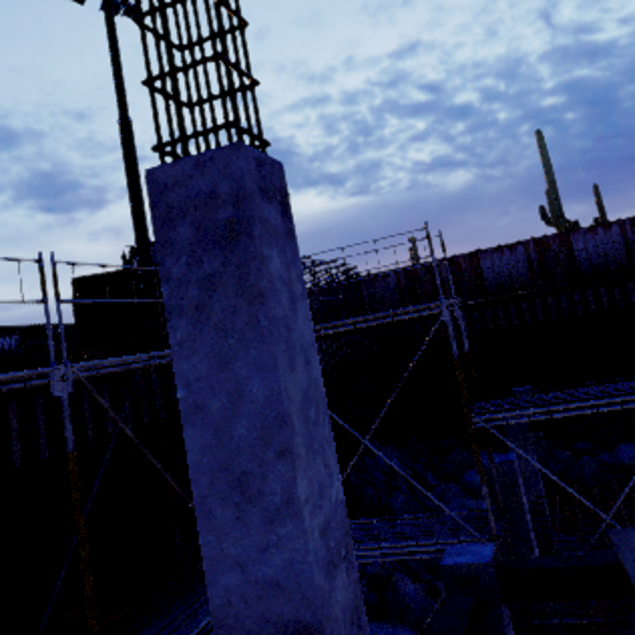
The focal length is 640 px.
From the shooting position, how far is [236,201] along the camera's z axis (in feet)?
11.0

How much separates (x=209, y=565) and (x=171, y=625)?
24.7 feet

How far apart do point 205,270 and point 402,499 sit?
18.6 meters

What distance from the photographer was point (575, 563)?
25.5 feet

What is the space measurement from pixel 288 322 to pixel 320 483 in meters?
0.87

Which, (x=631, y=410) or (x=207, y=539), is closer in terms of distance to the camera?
(x=207, y=539)

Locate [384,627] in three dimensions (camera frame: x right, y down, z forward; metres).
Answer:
(1.42, 6.45, 14.46)

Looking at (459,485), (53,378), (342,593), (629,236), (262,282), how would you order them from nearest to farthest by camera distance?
(262,282), (342,593), (53,378), (459,485), (629,236)

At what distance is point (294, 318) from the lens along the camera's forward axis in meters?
3.62

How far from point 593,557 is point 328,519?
557 cm

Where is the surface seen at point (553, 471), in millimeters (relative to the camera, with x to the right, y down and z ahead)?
(8429, 5353, 23796)

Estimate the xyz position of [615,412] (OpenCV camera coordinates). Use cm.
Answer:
(761, 234, 1681)

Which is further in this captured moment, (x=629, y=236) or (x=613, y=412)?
(x=629, y=236)

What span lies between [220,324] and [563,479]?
22395 millimetres

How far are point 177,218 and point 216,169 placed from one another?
342mm

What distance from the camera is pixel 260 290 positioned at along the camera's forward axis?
3.32 meters

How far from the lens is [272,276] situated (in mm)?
3434

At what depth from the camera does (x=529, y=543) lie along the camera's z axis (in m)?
12.6

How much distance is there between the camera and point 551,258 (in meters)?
28.2

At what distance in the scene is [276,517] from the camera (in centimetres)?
333

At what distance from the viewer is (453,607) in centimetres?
727

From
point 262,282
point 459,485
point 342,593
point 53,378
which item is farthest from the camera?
point 459,485

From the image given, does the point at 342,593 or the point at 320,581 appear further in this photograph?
the point at 342,593
